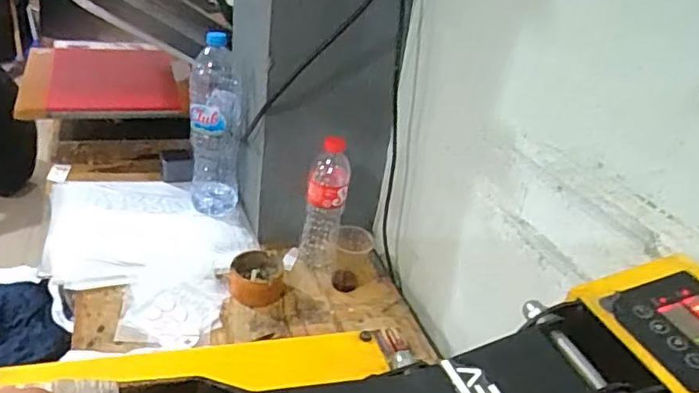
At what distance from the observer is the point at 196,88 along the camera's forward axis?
3.203ft

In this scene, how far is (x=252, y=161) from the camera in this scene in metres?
1.007

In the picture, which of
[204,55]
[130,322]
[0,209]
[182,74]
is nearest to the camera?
[130,322]

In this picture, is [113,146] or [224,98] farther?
[113,146]

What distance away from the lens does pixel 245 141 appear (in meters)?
1.013

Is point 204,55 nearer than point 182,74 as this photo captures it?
Yes

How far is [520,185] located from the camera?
0.703 metres

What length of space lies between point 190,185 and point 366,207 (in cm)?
34.9

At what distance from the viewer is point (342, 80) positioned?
90.7 centimetres

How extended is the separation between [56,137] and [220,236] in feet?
1.612

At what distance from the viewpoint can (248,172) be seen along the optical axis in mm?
1036

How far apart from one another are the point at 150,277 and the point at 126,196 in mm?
254

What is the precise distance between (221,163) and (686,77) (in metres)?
0.711

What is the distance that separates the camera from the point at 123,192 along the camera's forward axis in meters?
1.094

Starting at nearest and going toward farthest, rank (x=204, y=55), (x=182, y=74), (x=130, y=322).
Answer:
(x=130, y=322), (x=204, y=55), (x=182, y=74)

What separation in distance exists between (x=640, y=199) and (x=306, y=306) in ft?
1.672

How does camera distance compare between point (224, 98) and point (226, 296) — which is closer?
point (226, 296)

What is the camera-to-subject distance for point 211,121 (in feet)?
3.170

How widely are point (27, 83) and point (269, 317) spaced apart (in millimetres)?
991

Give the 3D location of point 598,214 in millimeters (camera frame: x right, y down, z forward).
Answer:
(258, 18, 610)

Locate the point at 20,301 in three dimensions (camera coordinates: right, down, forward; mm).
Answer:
(-725, 232, 1243)

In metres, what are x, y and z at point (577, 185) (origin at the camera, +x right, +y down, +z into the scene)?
(0.243, -0.012, 0.627)

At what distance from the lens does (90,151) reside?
3.948ft
